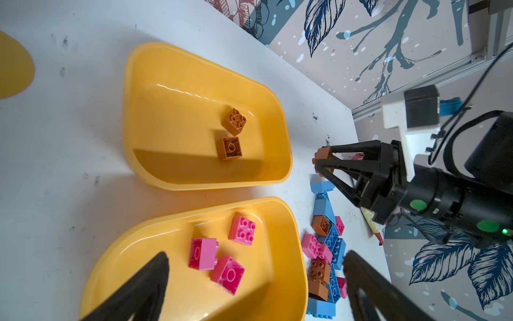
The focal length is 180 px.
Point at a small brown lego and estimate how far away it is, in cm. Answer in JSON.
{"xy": [234, 122], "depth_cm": 30.5}
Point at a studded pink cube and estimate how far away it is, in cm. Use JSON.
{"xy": [241, 234], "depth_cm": 26.2}
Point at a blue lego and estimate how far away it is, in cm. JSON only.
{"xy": [321, 309], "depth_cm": 31.6}
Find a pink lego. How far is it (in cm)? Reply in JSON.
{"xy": [228, 271], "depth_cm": 23.2}
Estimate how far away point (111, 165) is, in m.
0.202
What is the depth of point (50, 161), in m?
0.172
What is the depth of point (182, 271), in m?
0.218
